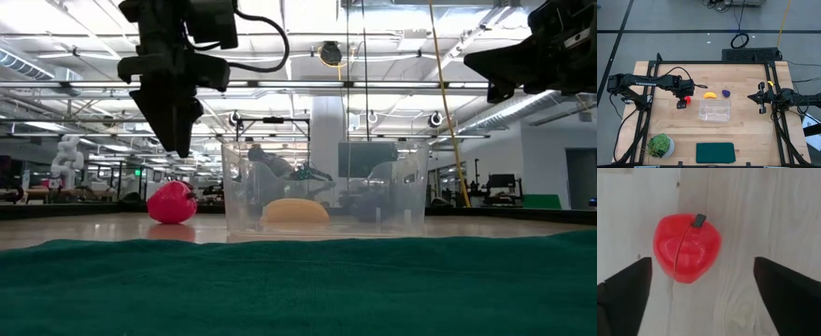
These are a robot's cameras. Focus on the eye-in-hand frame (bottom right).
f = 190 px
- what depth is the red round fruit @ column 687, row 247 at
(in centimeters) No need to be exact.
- Approximately 15cm
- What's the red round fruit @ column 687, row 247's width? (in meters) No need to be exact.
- Approximately 0.05m
